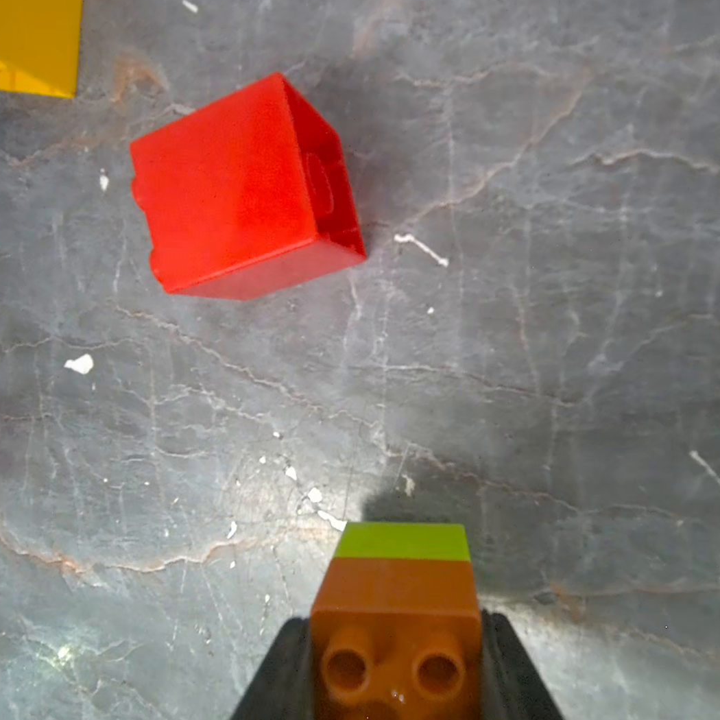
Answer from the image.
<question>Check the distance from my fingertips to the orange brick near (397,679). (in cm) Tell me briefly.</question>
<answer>Estimated at 1.3 centimetres.</answer>
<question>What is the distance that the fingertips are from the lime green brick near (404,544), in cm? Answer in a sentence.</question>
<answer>I estimate 1.9 centimetres.</answer>
